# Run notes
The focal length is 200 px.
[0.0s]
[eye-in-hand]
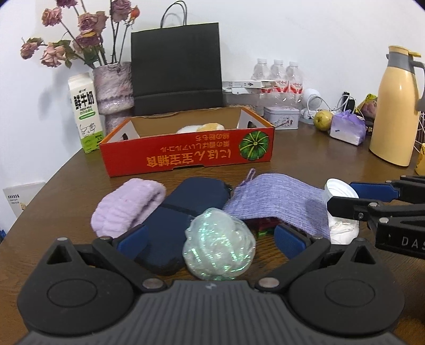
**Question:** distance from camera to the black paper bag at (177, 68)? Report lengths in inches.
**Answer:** 19.0

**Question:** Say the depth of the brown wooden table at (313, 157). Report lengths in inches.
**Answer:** 15.7

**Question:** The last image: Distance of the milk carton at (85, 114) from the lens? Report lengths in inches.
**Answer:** 17.9

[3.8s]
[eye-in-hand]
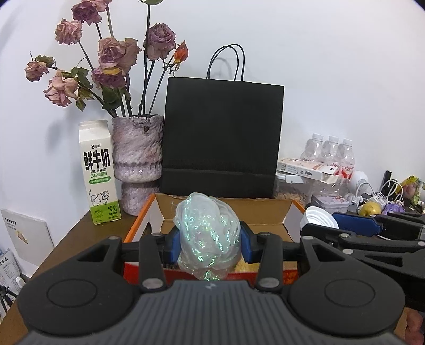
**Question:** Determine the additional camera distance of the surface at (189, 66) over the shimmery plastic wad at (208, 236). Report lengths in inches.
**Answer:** 13.3

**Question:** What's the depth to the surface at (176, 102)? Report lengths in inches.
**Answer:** 15.4

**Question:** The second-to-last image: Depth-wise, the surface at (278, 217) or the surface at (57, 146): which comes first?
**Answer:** surface at (278, 217)

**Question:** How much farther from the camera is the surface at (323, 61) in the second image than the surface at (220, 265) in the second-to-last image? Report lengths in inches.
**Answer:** 12.5

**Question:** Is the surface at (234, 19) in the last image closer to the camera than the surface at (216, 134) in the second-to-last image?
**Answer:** no

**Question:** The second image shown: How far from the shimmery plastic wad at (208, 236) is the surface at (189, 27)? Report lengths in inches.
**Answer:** 21.2

